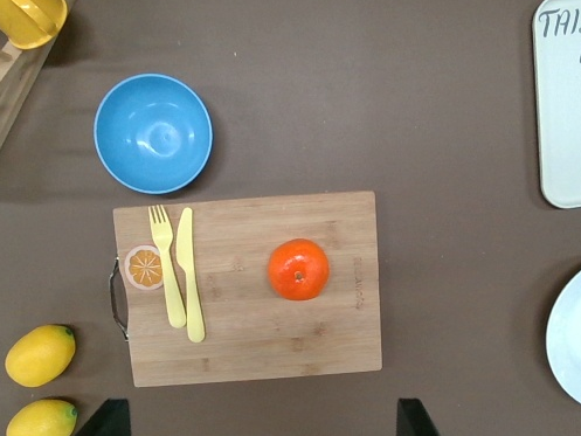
<question>For this image, determine the depth of the spot at x=540, y=362.</question>
<answer>Maybe 24 inches.</answer>
<question>For this image, determine the depth of the spot at x=569, y=5.</question>
<answer>Maybe 22 inches.</answer>
<question>For this image, determine the depth of the spot at x=364, y=60.</question>
<answer>Maybe 22 inches.</answer>
<question>For this image, determine the depth of the spot at x=511, y=376.</question>
<answer>Maybe 24 inches.</answer>
<question>For this image, determine the depth of the spot at x=350, y=209.</question>
<answer>Maybe 22 inches.</answer>
